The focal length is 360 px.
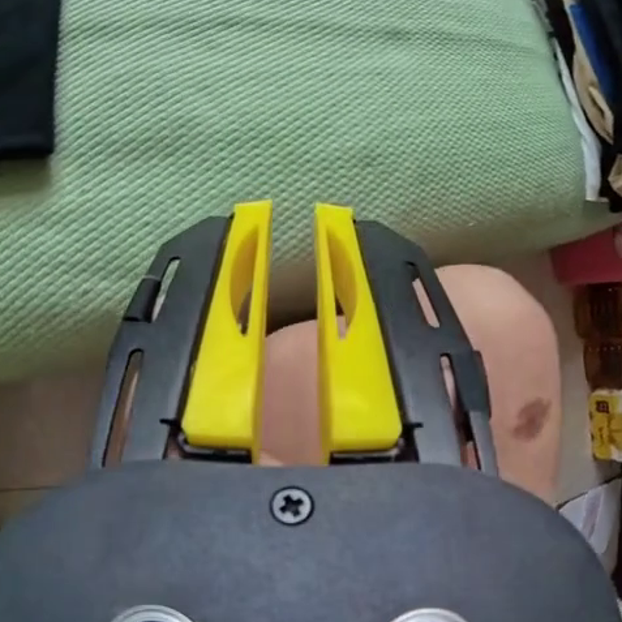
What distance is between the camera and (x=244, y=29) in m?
0.303

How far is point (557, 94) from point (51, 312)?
0.790 meters

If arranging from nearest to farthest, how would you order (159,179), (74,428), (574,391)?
(159,179)
(74,428)
(574,391)

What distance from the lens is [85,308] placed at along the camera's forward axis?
0.930 ft

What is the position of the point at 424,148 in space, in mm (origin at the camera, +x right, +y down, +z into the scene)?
(130, -178, 369)

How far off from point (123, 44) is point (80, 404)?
2.467ft

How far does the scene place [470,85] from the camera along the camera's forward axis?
0.401 m

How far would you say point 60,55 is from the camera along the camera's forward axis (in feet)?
0.792

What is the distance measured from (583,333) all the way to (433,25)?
4.849ft

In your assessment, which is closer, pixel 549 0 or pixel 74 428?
pixel 549 0

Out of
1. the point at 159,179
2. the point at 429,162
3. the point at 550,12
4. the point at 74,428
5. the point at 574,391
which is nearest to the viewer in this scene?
the point at 159,179

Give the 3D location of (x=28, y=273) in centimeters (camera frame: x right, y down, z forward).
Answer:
(-24.1, -2.0, 25.5)

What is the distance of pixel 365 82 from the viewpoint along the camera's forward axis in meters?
0.348

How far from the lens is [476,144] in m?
0.397

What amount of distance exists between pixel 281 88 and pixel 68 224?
0.801ft

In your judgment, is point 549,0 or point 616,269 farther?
point 616,269

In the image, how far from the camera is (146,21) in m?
0.265

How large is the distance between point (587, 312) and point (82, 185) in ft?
5.647

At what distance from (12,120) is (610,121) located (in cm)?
78.9

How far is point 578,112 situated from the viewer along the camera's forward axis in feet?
1.560

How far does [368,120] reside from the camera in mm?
346

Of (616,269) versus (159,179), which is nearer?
(159,179)

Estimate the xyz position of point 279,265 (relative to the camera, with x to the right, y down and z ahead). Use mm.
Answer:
(-28, -41, 326)
